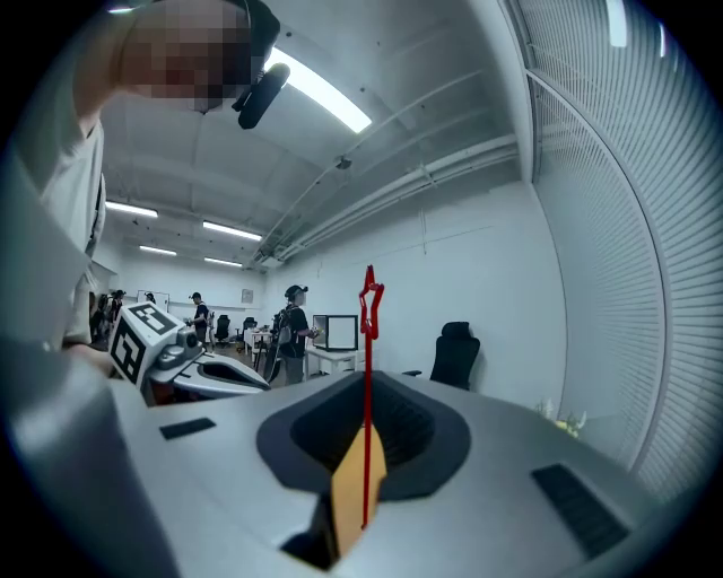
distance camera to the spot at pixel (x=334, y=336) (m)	2.13
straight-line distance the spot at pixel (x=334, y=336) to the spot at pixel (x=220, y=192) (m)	3.87
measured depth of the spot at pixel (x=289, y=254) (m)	4.12
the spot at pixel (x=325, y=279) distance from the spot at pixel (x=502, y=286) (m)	3.09
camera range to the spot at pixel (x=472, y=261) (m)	1.74
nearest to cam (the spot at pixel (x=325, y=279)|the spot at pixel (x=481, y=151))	spot at pixel (x=481, y=151)
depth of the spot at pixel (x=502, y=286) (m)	1.48
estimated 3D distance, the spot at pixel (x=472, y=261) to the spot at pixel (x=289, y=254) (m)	3.99
